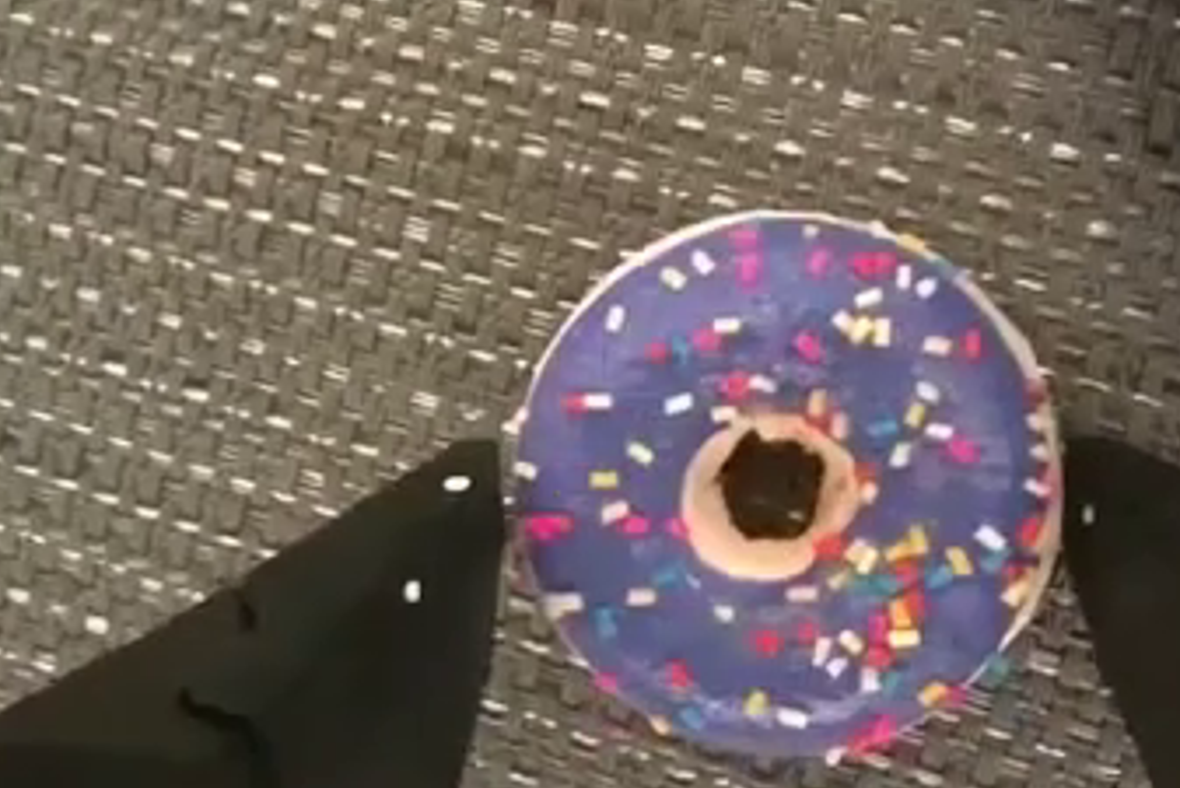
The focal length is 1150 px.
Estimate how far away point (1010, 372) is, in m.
0.095
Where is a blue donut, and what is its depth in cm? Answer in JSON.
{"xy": [786, 485], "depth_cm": 9.9}
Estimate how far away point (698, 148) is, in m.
0.114
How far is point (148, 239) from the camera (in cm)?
12.4
